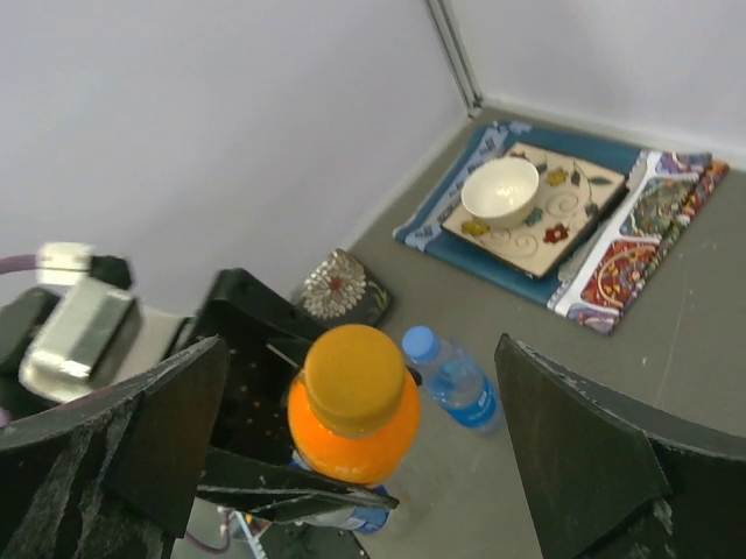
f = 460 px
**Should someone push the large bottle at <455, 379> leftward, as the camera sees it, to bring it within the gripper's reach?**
yes

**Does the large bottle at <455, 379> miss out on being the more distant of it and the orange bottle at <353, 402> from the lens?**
no

